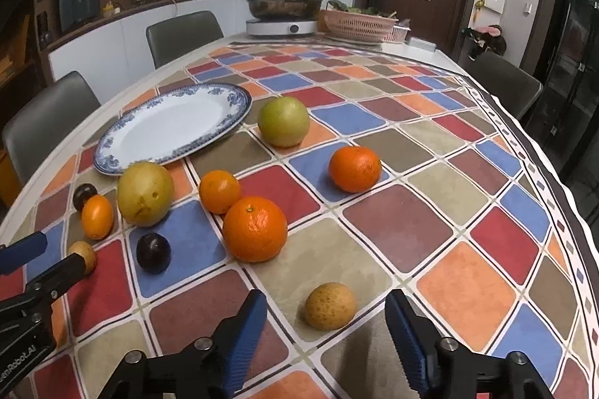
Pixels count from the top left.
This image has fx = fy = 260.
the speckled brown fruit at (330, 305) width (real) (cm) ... 2.9
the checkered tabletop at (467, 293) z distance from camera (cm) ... 15.4
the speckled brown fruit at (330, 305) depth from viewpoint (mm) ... 123
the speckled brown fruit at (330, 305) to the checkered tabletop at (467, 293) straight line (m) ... 0.101
